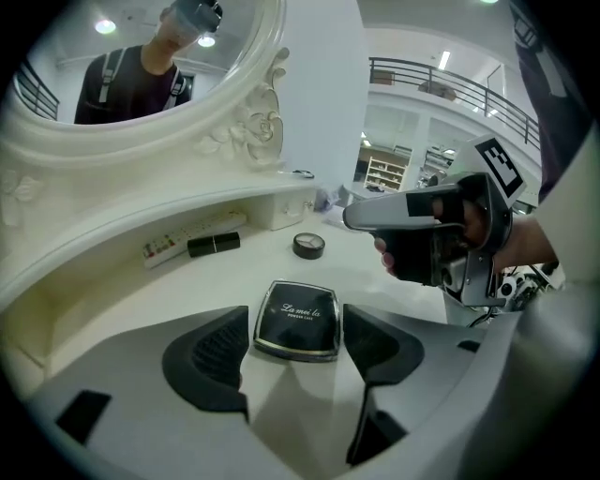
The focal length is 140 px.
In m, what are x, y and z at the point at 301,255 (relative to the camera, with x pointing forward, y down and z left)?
(0.209, 0.025, -0.003)

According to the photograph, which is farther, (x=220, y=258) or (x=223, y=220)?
(x=223, y=220)

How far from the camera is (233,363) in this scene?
62mm

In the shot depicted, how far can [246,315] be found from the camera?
81 mm

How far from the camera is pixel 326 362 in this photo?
95 millimetres

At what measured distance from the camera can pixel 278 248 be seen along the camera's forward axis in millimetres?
223

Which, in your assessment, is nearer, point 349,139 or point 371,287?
point 371,287

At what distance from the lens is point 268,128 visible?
0.854 ft

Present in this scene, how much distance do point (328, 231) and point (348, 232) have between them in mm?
45

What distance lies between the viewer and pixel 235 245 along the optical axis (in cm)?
20.3

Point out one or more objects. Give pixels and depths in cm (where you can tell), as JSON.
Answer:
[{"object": "black lipstick tube", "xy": [215, 245], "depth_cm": 18.3}, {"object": "black compact", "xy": [297, 321]}]

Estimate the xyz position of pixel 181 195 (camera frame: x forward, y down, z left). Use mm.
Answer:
(113, -43, 115)

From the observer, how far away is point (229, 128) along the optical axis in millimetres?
208

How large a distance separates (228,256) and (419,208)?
0.731 feet

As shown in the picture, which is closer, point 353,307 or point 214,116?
point 353,307

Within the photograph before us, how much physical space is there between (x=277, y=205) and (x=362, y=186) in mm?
1250

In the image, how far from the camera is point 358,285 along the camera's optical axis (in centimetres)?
17.5

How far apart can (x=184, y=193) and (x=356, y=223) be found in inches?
6.68
